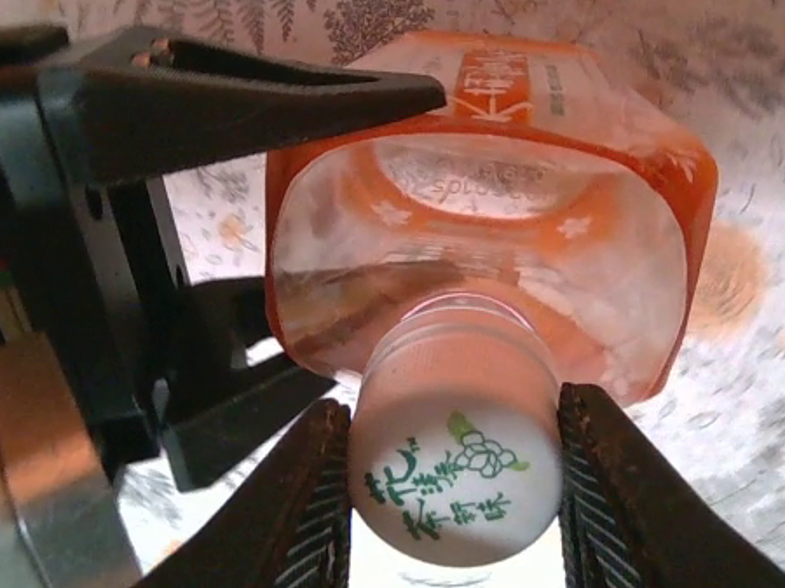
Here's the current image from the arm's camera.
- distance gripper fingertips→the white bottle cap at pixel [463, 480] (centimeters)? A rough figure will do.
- ~1 cm
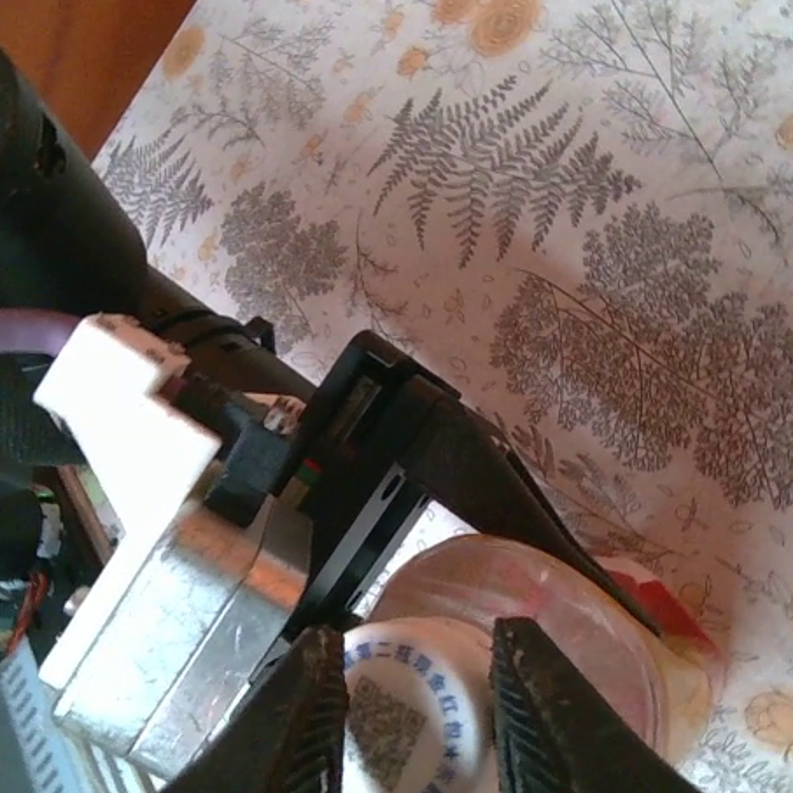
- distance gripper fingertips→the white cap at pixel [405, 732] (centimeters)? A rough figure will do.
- ~1 cm
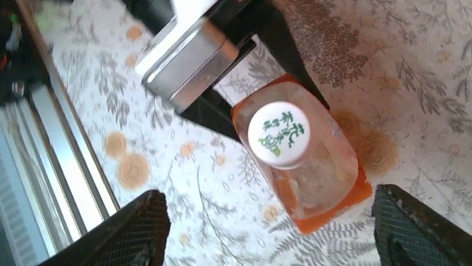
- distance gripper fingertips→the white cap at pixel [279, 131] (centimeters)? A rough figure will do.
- ~5 cm
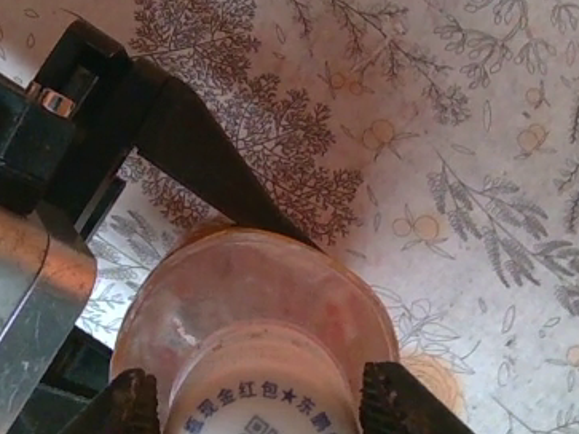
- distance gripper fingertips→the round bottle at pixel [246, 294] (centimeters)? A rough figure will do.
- ~3 cm
